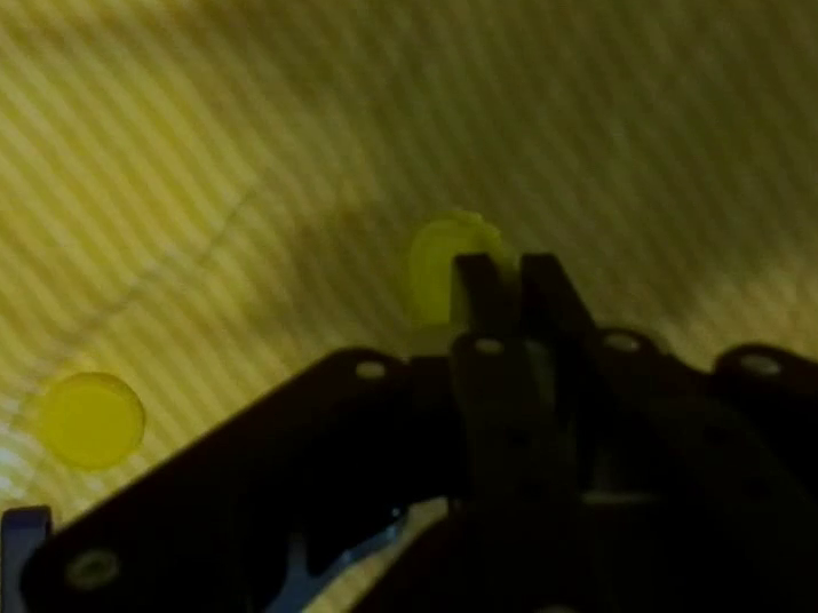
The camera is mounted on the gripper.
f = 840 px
**Ignore everything else; how wide is the yellow disc seen at (89, 414) (cm)? Format: JSON**
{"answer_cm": 3.3}

